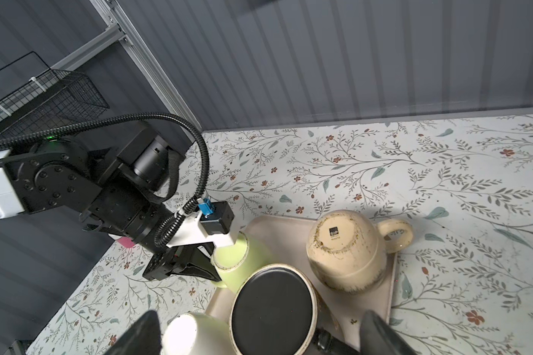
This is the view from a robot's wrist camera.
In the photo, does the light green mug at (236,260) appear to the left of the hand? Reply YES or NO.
YES

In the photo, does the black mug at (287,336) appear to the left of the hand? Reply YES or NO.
NO

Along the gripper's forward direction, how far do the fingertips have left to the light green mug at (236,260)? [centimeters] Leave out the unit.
19.4

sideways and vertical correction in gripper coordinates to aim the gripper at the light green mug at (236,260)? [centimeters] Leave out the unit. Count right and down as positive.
-3.6, 15.1

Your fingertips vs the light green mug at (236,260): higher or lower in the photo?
lower

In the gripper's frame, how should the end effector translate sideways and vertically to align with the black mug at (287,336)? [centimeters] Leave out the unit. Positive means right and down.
2.2, 14.4

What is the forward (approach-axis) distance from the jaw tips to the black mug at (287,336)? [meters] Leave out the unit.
0.092

